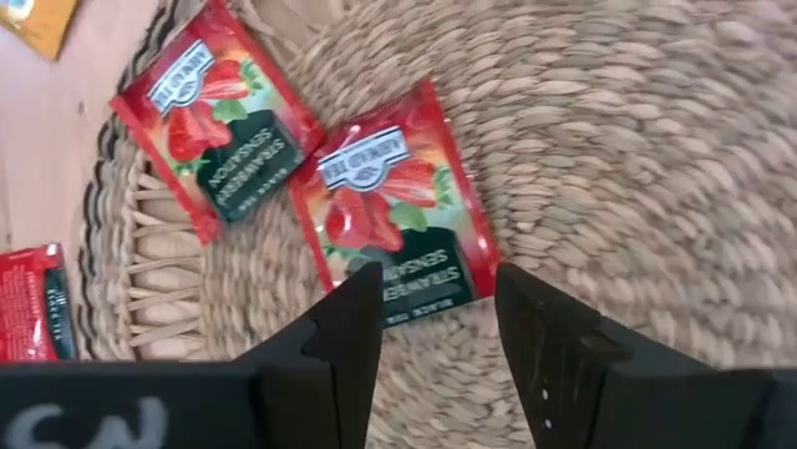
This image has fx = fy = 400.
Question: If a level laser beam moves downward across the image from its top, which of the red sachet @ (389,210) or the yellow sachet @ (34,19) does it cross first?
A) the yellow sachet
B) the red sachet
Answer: A) the yellow sachet

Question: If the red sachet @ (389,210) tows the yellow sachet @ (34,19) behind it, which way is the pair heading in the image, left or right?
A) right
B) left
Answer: A) right

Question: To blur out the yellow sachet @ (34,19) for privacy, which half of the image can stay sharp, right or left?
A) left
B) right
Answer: B) right

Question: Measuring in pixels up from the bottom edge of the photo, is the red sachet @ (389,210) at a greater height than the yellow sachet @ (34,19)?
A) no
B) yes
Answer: A) no

